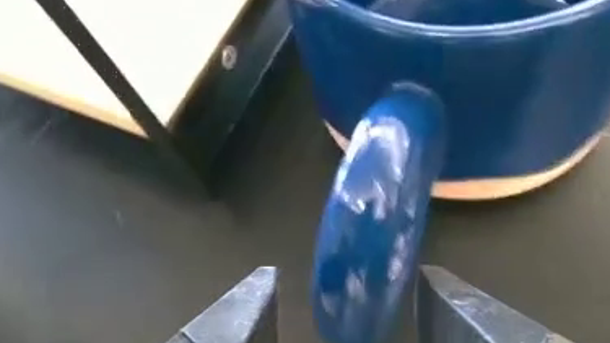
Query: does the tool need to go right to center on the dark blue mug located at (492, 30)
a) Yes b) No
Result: a
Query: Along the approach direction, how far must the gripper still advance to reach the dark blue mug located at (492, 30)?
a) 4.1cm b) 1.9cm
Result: b
